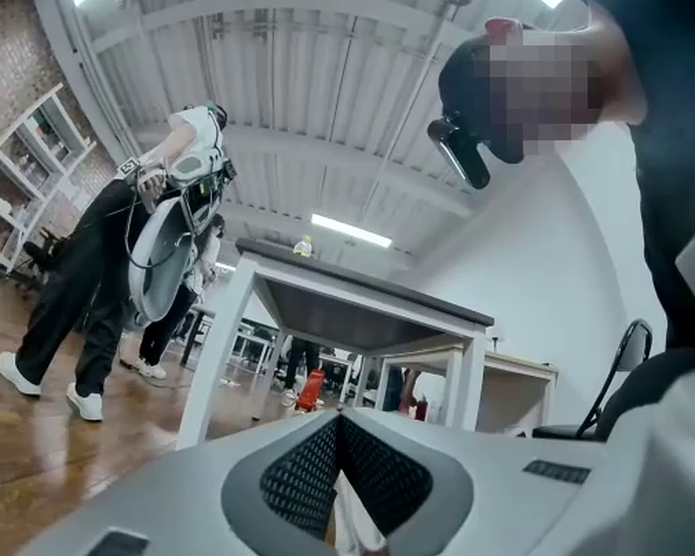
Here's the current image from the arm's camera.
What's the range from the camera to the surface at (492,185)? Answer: 92.1 inches.
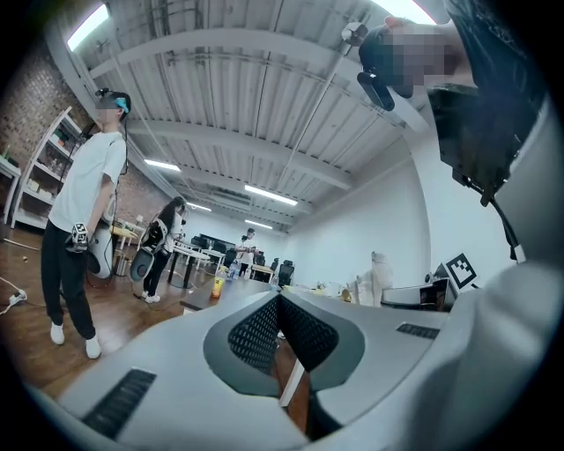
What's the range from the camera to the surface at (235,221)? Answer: 215.1 inches.
